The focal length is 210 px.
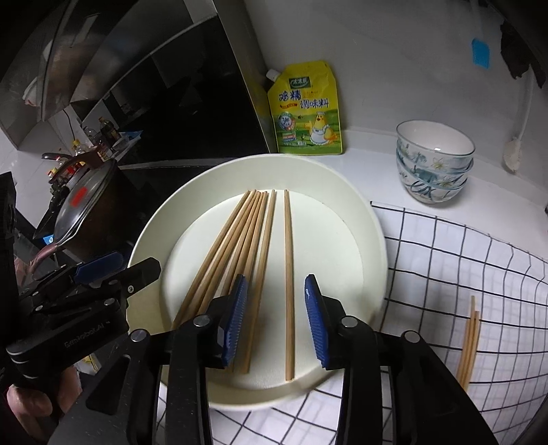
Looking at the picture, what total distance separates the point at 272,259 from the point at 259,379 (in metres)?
0.134

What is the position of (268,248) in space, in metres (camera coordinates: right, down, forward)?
(-0.008, 0.018, 0.251)

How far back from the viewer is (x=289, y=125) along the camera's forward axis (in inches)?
13.54

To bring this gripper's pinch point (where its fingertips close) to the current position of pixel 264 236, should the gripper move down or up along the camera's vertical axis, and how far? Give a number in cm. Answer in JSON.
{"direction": "up", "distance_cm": 3.2}

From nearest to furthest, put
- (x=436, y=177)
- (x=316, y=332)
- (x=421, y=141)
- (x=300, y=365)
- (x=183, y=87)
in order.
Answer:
(x=316, y=332), (x=300, y=365), (x=436, y=177), (x=421, y=141), (x=183, y=87)

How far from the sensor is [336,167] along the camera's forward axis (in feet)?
1.120

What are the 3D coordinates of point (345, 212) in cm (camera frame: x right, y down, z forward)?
(8.0, -2.4, 23.1)

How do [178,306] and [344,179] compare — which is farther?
[178,306]

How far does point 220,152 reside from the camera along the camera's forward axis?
41.0cm

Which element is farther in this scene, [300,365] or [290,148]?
[290,148]

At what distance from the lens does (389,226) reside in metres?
0.239

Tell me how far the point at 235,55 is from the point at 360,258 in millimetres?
321

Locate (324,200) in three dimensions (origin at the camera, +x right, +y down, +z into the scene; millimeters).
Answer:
(62, -41, 260)

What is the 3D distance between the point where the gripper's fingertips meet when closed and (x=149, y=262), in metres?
0.097

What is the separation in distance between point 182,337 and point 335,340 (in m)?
0.057

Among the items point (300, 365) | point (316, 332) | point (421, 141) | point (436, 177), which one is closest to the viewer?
point (316, 332)

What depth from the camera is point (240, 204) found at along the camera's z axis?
0.981 feet

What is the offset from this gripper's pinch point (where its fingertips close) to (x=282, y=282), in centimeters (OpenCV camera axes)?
(0.6, 1.7, 9.3)

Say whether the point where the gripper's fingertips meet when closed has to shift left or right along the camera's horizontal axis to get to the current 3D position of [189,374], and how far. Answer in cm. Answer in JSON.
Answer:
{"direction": "left", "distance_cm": 2.7}

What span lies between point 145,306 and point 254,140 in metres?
0.318

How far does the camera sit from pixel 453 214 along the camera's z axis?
0.232 metres

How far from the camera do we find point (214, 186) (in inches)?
11.62

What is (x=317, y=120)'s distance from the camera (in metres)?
0.321

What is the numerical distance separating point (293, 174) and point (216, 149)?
22.5 centimetres

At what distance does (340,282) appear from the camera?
206 millimetres

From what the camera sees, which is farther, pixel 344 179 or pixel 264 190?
pixel 264 190

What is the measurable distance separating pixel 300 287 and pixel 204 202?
0.628 ft
